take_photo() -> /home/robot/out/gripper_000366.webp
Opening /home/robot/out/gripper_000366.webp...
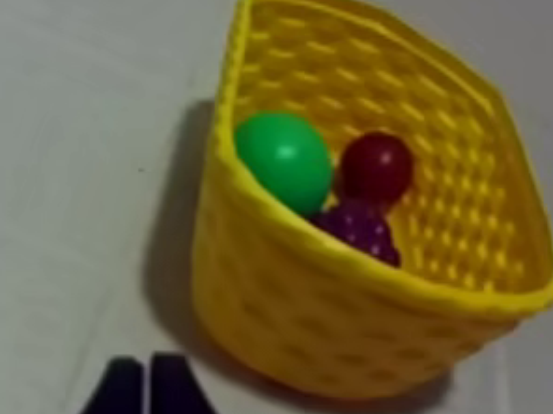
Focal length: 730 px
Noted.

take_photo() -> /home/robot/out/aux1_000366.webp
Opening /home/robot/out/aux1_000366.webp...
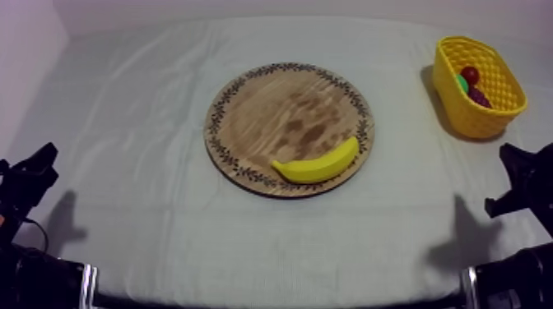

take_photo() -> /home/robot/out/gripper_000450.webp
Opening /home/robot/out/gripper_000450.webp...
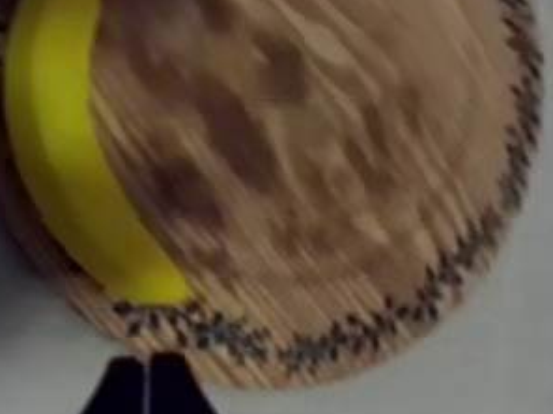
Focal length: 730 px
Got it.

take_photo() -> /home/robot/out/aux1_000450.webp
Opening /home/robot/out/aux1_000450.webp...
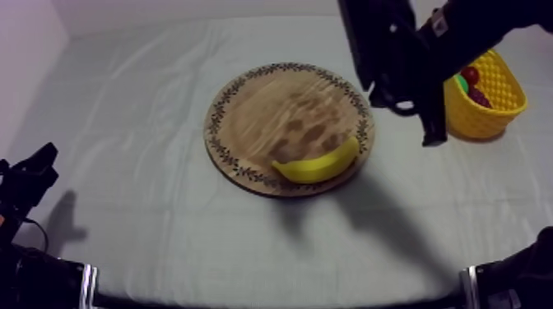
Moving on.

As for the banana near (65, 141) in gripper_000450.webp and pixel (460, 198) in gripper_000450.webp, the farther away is pixel (460, 198) in gripper_000450.webp.
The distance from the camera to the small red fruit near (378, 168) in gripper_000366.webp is 414 mm.
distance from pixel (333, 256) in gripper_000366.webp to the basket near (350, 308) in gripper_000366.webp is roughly 28 mm
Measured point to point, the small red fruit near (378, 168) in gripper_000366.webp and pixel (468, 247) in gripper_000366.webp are 69 mm apart.
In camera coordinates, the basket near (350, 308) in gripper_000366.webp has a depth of 270 mm.
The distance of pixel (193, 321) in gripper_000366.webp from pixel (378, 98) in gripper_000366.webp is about 193 mm.
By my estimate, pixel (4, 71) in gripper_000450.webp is 256 mm from the camera.
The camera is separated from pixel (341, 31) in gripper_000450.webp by 331 mm.
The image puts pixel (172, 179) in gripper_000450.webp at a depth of 303 mm.
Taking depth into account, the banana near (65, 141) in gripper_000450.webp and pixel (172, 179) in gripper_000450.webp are 68 mm apart.
